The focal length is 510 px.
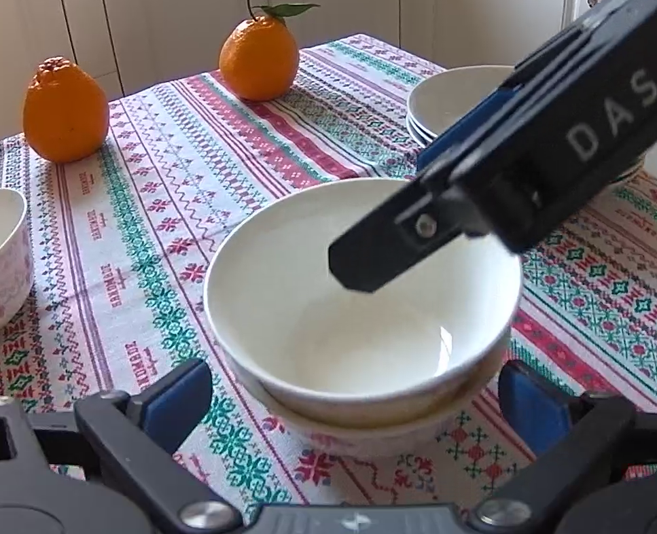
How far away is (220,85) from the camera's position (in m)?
0.51

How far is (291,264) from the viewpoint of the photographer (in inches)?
7.62

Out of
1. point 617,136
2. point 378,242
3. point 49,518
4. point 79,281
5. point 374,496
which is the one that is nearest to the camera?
point 49,518

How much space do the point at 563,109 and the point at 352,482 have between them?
0.16m

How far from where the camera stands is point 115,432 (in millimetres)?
85

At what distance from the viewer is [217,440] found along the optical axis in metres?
0.21

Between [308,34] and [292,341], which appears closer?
[292,341]

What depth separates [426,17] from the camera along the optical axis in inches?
46.33

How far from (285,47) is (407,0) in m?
0.94

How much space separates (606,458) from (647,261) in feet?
0.81

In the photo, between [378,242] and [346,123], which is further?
[346,123]

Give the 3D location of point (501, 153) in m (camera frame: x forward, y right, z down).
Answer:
(0.089, 0.032, -0.021)

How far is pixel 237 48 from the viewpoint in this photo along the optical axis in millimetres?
435

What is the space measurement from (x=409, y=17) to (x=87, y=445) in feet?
4.50

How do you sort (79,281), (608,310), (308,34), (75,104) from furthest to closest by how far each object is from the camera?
(308,34) > (75,104) > (79,281) > (608,310)

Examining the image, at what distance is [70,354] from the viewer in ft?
0.81

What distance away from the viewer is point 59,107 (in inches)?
14.45

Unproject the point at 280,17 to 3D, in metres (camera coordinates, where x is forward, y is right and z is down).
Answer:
(0.452, -0.049, -0.243)

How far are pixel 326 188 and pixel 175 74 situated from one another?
1.03 metres

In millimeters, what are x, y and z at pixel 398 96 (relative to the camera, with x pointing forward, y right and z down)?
(467, 67, -164)

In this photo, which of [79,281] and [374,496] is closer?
[374,496]

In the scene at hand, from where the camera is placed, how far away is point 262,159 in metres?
0.38

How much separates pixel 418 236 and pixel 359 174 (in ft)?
0.78
